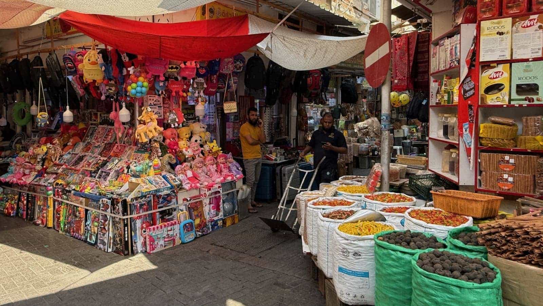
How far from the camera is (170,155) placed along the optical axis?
614cm

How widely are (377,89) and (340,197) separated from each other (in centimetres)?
1157

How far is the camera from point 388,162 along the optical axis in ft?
14.8

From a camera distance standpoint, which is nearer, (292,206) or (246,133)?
(292,206)

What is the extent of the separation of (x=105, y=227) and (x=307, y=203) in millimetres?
3050

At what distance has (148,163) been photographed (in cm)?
582

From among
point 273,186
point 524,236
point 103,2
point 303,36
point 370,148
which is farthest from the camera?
point 370,148

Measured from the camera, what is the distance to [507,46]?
3805mm

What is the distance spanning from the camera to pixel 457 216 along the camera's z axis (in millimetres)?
3447

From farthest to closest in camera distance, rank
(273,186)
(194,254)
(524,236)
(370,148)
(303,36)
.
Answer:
(370,148)
(273,186)
(303,36)
(194,254)
(524,236)

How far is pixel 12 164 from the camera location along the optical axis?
7555 mm

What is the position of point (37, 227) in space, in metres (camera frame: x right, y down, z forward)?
(-4.01, 1.28, 6.66)

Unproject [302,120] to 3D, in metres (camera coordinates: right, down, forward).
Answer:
(0.86, -0.90, 10.66)

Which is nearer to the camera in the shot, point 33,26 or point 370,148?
point 33,26

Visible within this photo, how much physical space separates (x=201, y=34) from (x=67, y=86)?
10.9ft

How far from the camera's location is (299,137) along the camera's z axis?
35.4 ft

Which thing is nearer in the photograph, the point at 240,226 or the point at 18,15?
the point at 18,15

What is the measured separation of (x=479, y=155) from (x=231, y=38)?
10.8ft

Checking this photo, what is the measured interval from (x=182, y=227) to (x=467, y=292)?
4410mm

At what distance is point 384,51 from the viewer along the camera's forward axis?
4012mm

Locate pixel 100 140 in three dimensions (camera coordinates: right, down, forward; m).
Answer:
(-3.03, -0.22, 6.90)

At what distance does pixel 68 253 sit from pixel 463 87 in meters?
5.53

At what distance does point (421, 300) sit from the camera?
7.52ft
